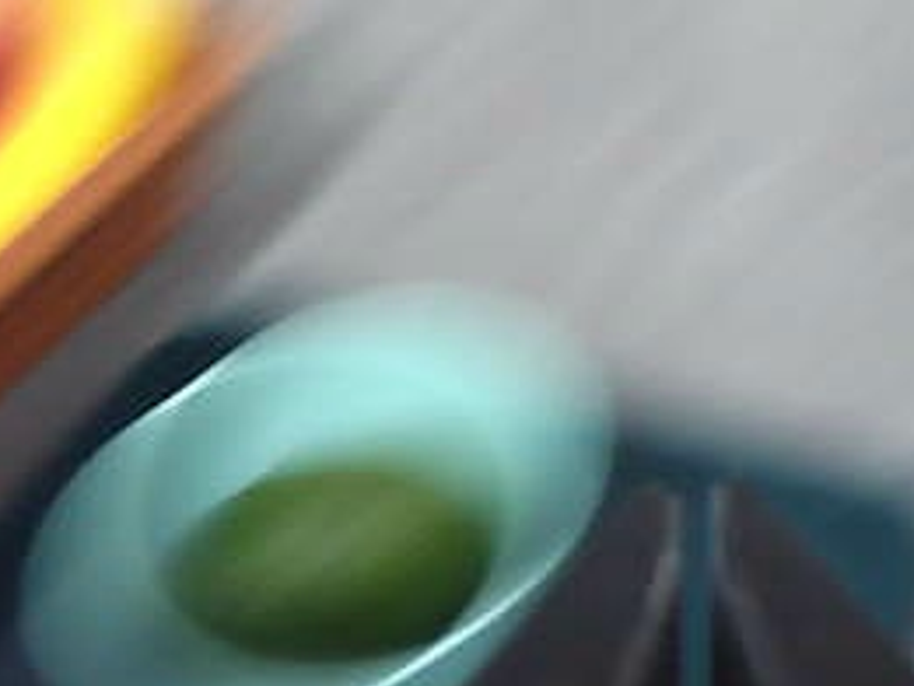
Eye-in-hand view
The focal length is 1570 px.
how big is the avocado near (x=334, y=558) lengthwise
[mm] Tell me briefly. The real-world length of the avocado near (x=334, y=558) comes to approximately 82 millimetres.
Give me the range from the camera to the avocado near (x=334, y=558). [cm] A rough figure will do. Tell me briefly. In camera coordinates, the avocado near (x=334, y=558) has a depth of 39 centimetres.
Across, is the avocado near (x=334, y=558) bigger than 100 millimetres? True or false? false
